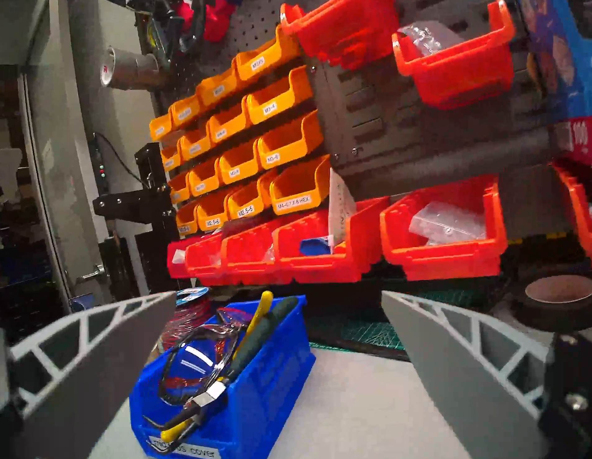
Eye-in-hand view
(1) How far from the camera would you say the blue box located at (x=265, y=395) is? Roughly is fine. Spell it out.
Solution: twenty-four centimetres
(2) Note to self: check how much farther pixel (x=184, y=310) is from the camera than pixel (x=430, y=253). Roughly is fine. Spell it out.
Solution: fourteen centimetres
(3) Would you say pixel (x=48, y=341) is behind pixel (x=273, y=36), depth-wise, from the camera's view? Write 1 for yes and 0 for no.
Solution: 0
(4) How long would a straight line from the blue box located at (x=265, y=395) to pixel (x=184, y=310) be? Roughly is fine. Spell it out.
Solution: twenty-one centimetres
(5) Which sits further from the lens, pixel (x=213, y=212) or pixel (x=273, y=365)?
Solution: pixel (x=213, y=212)
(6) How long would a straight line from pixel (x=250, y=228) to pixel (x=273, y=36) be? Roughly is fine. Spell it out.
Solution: thirty-five centimetres
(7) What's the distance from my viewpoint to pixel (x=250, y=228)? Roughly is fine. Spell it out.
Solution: forty-eight centimetres
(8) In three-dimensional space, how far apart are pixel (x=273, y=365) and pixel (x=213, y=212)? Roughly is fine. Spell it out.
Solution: forty-two centimetres
